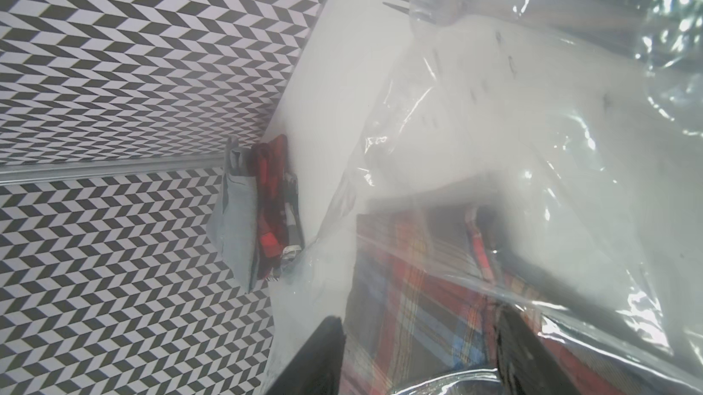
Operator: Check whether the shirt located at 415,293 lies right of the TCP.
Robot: Yes.
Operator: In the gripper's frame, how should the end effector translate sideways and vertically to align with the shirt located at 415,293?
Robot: 0.8 in right; 3.7 in down.
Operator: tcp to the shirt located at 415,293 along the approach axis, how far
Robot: 3.4 in.
